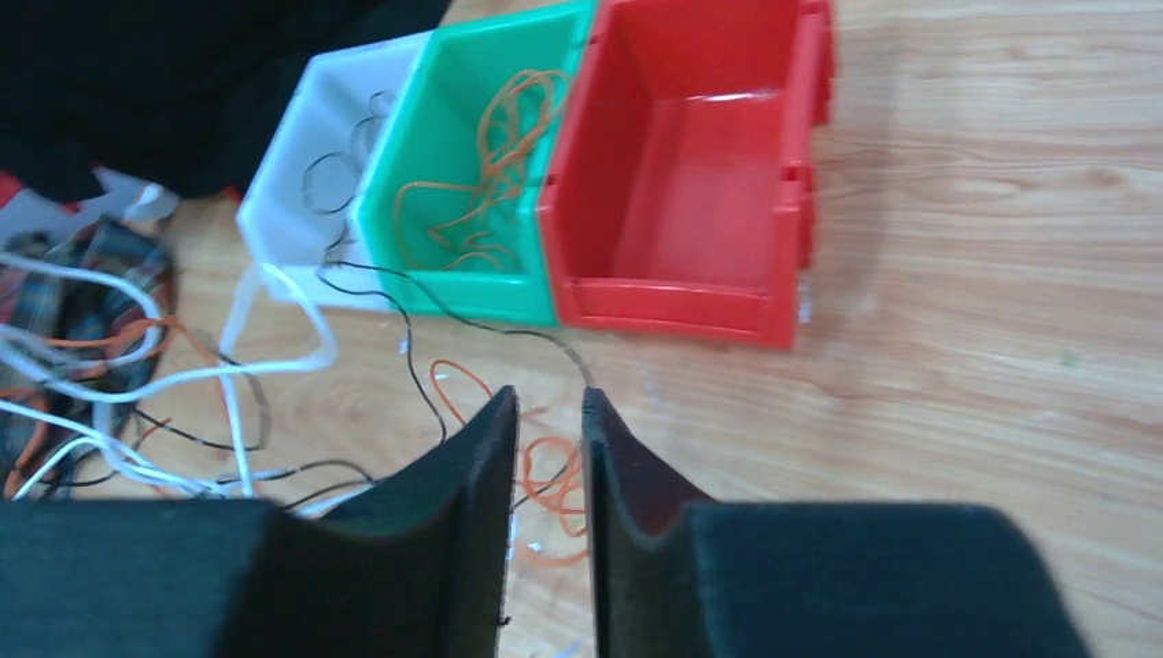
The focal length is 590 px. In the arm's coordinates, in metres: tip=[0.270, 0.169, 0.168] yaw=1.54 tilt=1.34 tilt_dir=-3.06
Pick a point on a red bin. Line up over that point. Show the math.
Red bin: at (676, 209)
Spot straight below the gripper: (704, 501)
Error right in the picture ≈ 0.001 m
Error up in the picture ≈ 0.165 m
Picture right, in the arm's axes = (cos(yaw), sin(yaw)) = (cos(1.54), sin(1.54)) = (0.031, 1.000)
Picture up, in the arm's axes = (-sin(yaw), cos(yaw)) = (-1.000, 0.031)
Move = error right × picture right + error up × picture up = 0.001 × (0.031, 1.000) + 0.165 × (-1.000, 0.031) = (-0.165, 0.006) m
Goal = tip + move = (0.270, 0.169) + (-0.165, 0.006) = (0.105, 0.175) m
Length of the move = √((-0.165)² + 0.006²) = 0.165 m
Lined up before moving (within 0.02 m)? 0.165 ≥ 0.02, so no
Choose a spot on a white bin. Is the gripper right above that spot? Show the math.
White bin: at (296, 211)
Spot straight below the gripper: (704, 501)
Error right in the picture ≈ -0.268 m
Error up in the picture ≈ 0.214 m
Picture right, in the arm's axes = (cos(yaw), sin(yaw)) = (cos(1.54), sin(1.54)) = (0.031, 1.000)
Picture up, in the arm's axes = (-sin(yaw), cos(yaw)) = (-1.000, 0.031)
Move = error right × picture right + error up × picture up = -0.268 × (0.031, 1.000) + 0.214 × (-1.000, 0.031) = (-0.222, -0.261) m
Goal = tip + move = (0.270, 0.169) + (-0.222, -0.261) = (0.048, -0.092) m
Length of the move = √((-0.222)² + (-0.261)²) = 0.343 m
Lined up (within 0.02 m)? 0.343 ≥ 0.02, so no
